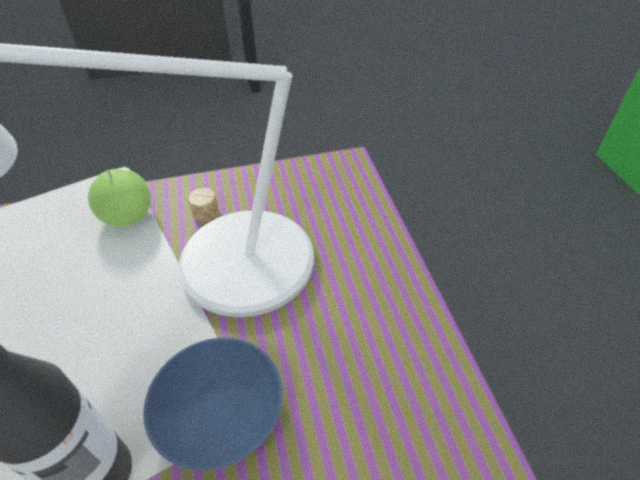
The real-world width of the cylinder is close to 3 centimetres.
